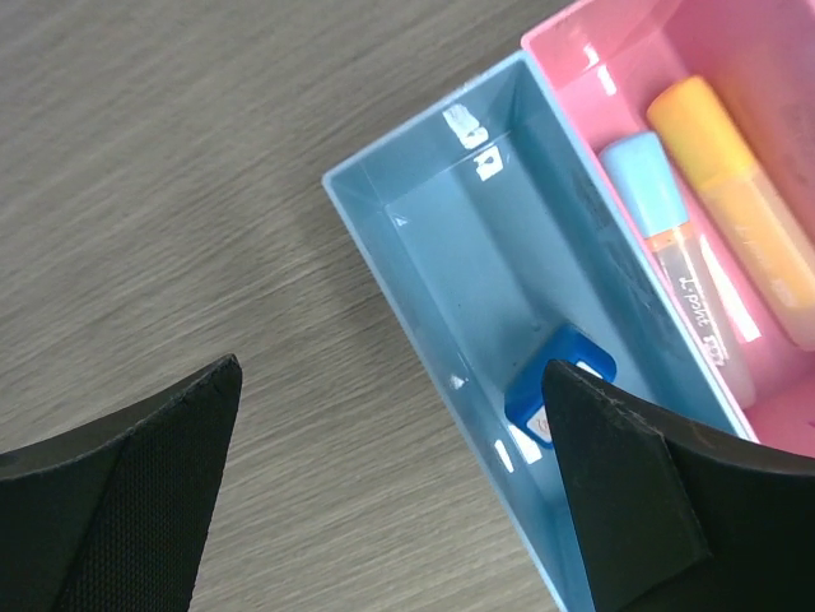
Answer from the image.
Prompt: By how much, and which way, is the blue bin @ 479,213 off to the side of the gripper?
Response: right: 3.5 cm

Prompt: Would moving the gripper 5.1 cm in its pointing direction leave it still before the yellow marker @ 689,117? (yes/no)
Response: yes

Prompt: what's the side-to-side gap from the fingers to the yellow marker @ 689,117
Response: right: 11.2 cm

Prompt: From where this photo was taken, how far away is the blue bin @ 479,213?
Response: 22.0 cm

